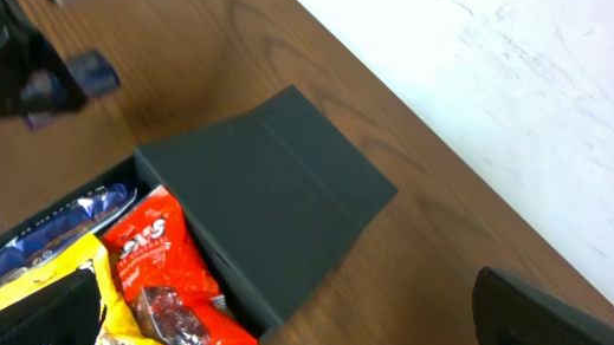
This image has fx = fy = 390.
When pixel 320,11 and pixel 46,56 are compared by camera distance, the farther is pixel 320,11.
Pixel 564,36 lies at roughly 0.427 meters from the camera.
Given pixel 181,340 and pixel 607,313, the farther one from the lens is pixel 607,313.
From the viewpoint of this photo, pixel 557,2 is 0.414 meters away.
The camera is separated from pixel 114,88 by 0.298 meters.
